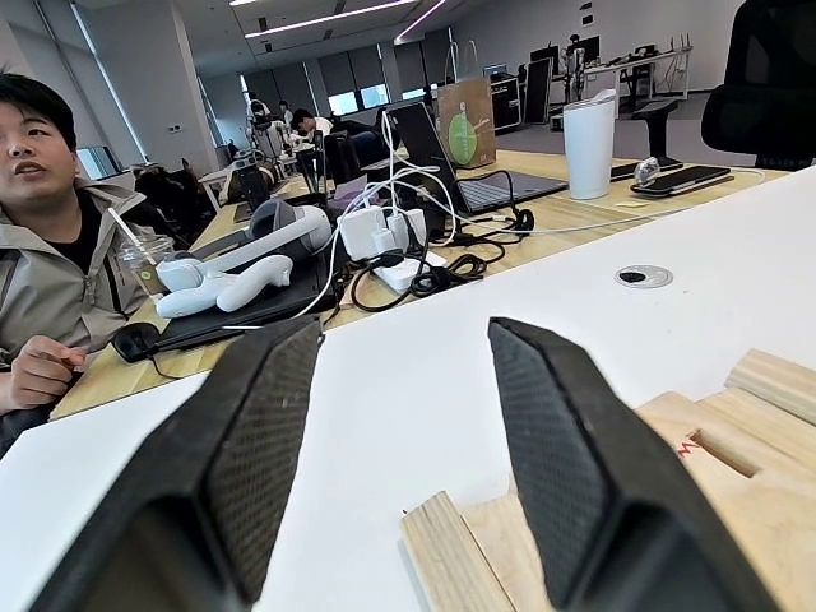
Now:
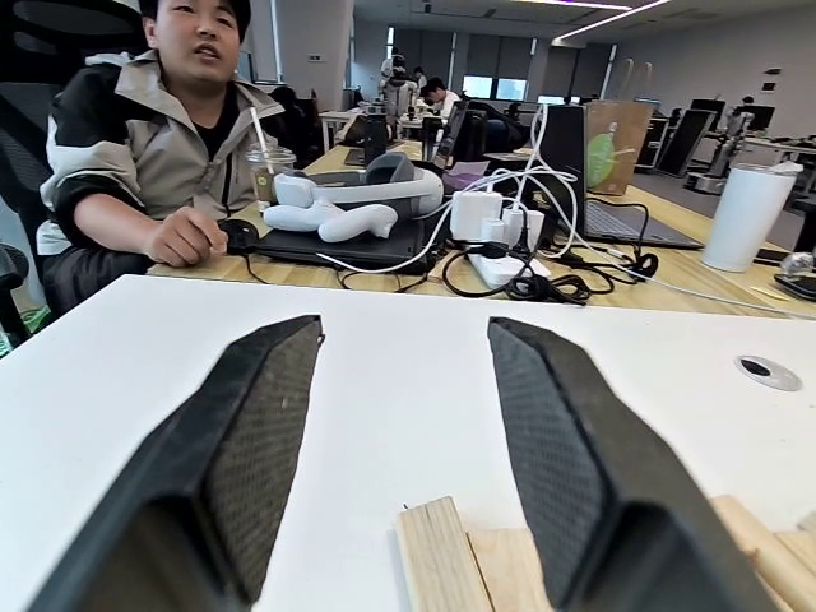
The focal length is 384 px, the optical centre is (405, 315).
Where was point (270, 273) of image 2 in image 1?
[181, 366]
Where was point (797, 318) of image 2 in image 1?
[657, 217]
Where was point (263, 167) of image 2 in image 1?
[142, 261]
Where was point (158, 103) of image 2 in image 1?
[5, 240]
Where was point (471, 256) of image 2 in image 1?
[375, 270]
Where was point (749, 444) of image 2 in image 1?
[640, 346]
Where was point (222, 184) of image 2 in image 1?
[108, 291]
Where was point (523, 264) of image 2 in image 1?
[419, 262]
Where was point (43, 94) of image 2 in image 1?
out of view
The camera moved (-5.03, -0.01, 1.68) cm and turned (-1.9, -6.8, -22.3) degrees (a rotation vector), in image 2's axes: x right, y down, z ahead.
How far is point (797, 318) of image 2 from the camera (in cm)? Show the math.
In image 1: (657, 217)
Lens distortion: small
With the camera's turn undone = (657, 217) rotated by (1.9, 6.8, 22.3) degrees = (752, 317)
Disparity in x = 752 - 797 = -45 px
Pixels from centre = 752 - 405 = 347 px
Depth = (focal length * move right - pixels from centre * move ahead) / disparity = (384 * (-5.03) - 347 * 1.68) / (-45) = (-1931.52 - 582.96) / (-45) = -2514.48 / (-45) = 55.9 cm
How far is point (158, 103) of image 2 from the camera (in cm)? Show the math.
In image 1: (5, 240)
Lens distortion: small
With the camera's turn undone = (5, 240) rotated by (1.9, 6.8, 22.3) degrees = (138, 109)
Disparity in x = 138 - 158 = -20 px
Pixels from centre = 138 - 405 = -267 px
Depth = (focal length * move right - pixels from centre * move ahead) / disparity = (384 * (-5.03) - (-267) * 1.68) / (-20) = (-1931.52 - (-448.56)) / (-20) = -1482.96 / (-20) = 74.1 cm
